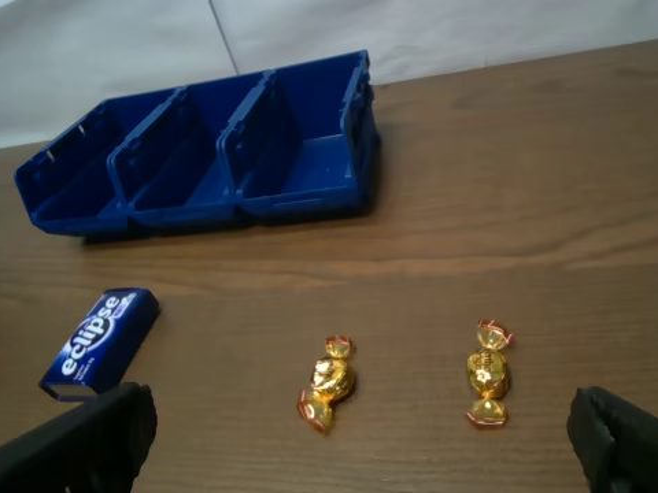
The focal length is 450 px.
I'd like the distance from the camera to pixel column 580, row 234. Report lengths in m.
Answer: 0.287
Which one is less deep in the scene, pixel column 311, row 349 or pixel column 436, row 408?
Answer: pixel column 436, row 408
Please report the distance between the lens and pixel column 488, row 459. Report lengths in m.
Answer: 0.200
please estimate depth for pixel column 117, row 308
Report lengths in m.
Answer: 0.318
